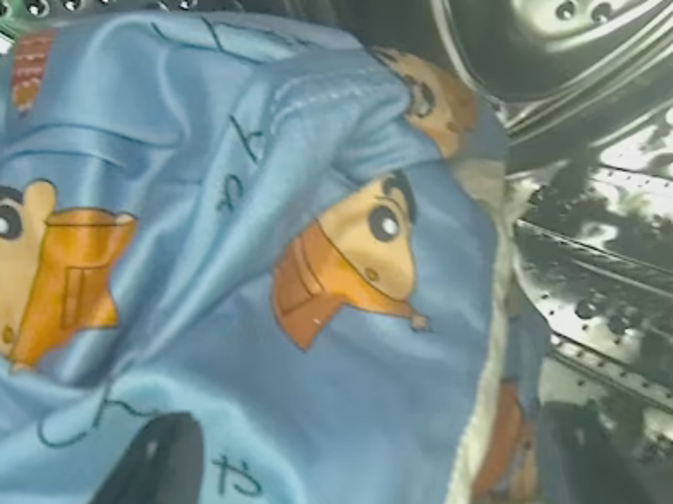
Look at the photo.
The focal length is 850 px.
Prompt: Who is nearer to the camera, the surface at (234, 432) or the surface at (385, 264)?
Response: Comparing how far the surface at (234, 432) and the surface at (385, 264) are from the camera, the nearer is the surface at (234, 432).

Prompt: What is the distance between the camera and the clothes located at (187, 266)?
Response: From the look of it, the clothes located at (187, 266) are 15.0 cm from the camera.

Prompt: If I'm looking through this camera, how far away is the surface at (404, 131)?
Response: Seen from the camera, the surface at (404, 131) lies at a depth of 17.3 cm.

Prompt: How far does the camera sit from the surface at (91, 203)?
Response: The surface at (91, 203) lies at roughly 15.9 cm from the camera.

